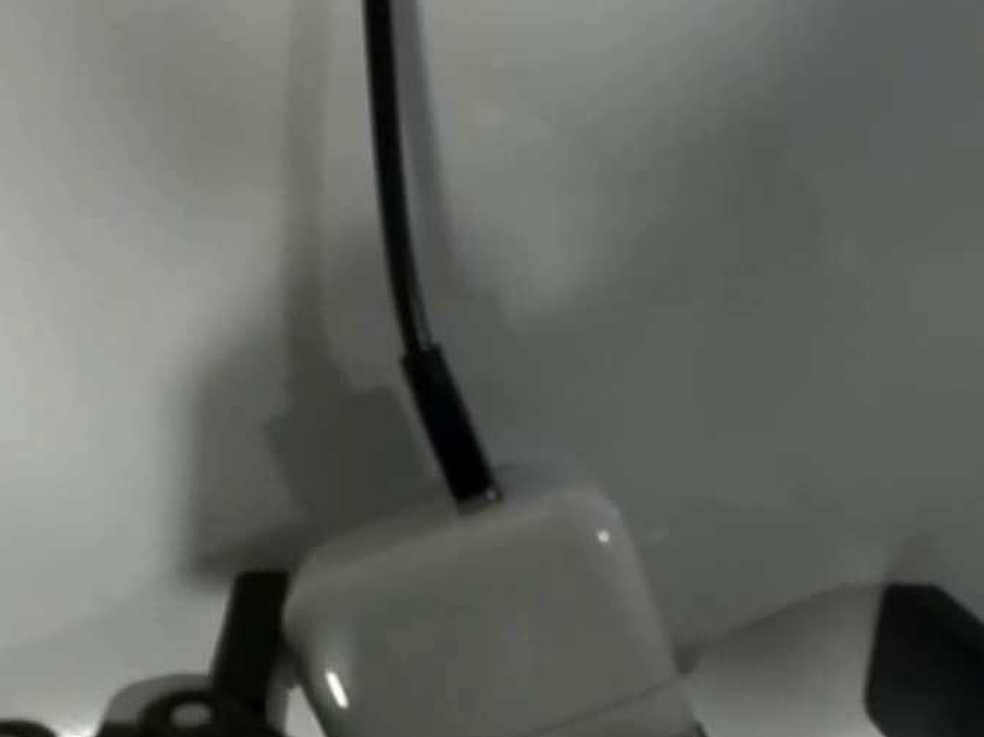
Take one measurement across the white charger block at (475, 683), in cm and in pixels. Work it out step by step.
True size ~ 4.4 cm
Edge pixels: (327, 734), (659, 622)
Size in pixels = sqrt((659 - 327)**2 + (734 - 622)**2) = 350 px
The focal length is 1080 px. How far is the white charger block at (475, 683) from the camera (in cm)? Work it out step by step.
Distance from the camera = focal length * true size / size in pixels = 1080 * 4.4 / 350 = 13.6 cm
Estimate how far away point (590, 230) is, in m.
0.151
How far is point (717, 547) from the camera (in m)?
0.161
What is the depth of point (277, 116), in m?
0.148
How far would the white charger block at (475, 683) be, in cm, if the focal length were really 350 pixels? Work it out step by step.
Distance from the camera = focal length * true size / size in pixels = 350 * 4.4 / 350 = 4.4 cm
